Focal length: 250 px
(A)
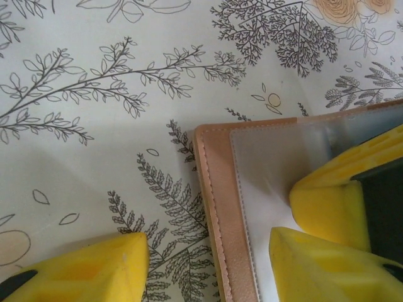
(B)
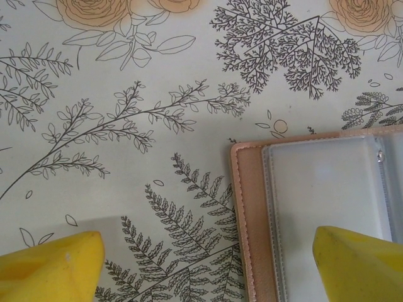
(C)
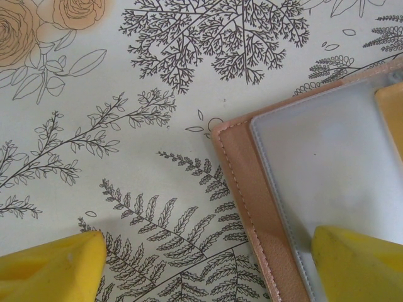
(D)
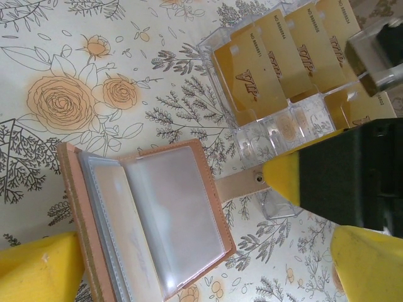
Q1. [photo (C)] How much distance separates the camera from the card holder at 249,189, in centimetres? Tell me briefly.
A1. Roughly 10.3 centimetres from the viewpoint.

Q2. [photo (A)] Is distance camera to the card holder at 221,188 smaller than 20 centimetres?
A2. yes

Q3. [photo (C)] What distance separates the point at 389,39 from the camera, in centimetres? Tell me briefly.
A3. It's about 10.6 centimetres away.

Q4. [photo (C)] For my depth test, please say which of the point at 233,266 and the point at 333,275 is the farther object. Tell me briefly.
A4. The point at 233,266 lies farther out.

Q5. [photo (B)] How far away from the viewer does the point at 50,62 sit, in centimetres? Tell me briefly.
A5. The point at 50,62 sits about 11.7 centimetres away.

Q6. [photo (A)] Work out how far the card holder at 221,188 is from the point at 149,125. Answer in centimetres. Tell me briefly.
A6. Straight line: 4.0 centimetres.

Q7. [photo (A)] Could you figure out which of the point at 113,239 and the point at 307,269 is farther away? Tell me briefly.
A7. The point at 113,239 sits farther back.

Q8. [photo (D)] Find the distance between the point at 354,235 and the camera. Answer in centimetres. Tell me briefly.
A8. Maybe 8.0 centimetres.

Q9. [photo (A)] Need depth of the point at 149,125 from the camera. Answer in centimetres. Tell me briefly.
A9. Estimated at 10.3 centimetres.

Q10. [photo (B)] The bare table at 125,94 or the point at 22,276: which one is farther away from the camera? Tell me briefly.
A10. the bare table at 125,94

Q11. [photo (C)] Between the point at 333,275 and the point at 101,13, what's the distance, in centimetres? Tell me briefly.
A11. Best guess: 14.6 centimetres.

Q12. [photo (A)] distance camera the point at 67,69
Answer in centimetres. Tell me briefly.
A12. It's 9.5 centimetres away.

